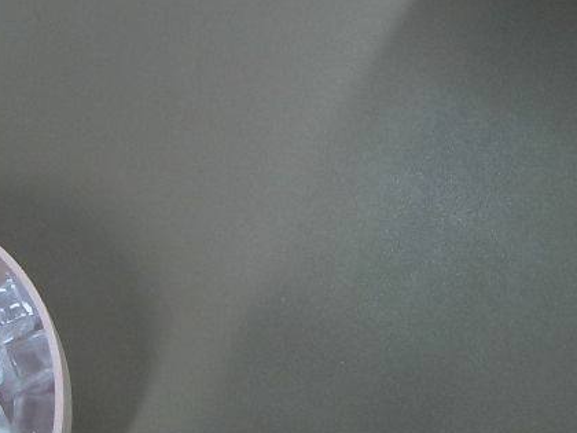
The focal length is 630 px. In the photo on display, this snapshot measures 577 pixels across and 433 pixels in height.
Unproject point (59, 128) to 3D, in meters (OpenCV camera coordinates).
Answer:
(-0.151, -0.058, 0.413)

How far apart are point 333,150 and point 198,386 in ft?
0.553

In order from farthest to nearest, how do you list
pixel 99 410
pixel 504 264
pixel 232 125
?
pixel 232 125 > pixel 504 264 > pixel 99 410

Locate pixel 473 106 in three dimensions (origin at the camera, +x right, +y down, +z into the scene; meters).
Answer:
(0.119, -0.071, 0.422)

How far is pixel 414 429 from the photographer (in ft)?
1.140

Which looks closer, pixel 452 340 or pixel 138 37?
pixel 452 340

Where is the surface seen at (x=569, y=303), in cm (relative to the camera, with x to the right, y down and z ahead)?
(16.1, 5.0, 37.5)

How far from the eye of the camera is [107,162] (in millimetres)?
404

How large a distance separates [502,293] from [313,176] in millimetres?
131

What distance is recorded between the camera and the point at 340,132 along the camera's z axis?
0.414m

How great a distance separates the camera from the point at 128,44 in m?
0.437

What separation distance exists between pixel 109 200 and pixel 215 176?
68 millimetres

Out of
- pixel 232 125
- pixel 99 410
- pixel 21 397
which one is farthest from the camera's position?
pixel 232 125

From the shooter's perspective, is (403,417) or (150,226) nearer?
(403,417)

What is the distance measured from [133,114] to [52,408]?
0.656ft

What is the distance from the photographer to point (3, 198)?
0.394 m

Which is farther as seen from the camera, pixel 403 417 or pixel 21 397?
pixel 403 417

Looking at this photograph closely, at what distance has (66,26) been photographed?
1.452 feet

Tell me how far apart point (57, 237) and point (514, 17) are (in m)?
0.337

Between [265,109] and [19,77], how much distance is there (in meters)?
0.170

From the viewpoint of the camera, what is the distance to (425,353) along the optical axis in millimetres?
362

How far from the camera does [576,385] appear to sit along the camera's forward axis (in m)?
0.357

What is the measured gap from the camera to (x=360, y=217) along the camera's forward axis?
392mm
